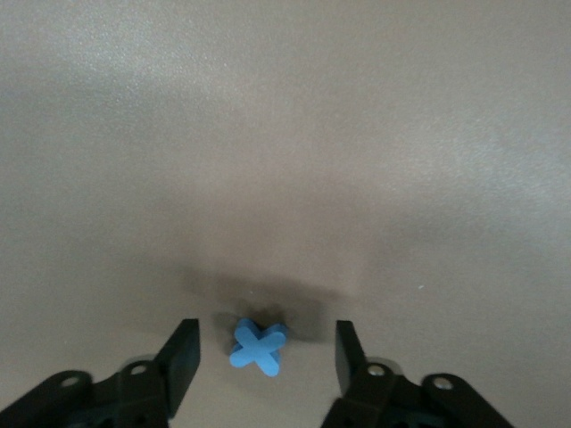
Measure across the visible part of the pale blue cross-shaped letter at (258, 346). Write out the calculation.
Real size ≈ 1.9 cm
Edges: (237, 342), (277, 350)
Size in the image = √((277 − 237)² + (350 − 342)²) = 41 px
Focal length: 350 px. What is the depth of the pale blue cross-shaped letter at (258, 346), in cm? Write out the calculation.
Distance = focal length × real size ÷ size in the image = 350 × 1.9 ÷ 41 = 16.2 cm
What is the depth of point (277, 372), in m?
0.165
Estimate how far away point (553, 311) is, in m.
0.162
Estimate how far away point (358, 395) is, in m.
0.097
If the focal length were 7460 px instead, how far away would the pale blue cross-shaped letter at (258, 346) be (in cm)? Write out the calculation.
Distance = focal length × real size ÷ size in the image = 7460 × 1.9 ÷ 41 = 345.7 cm
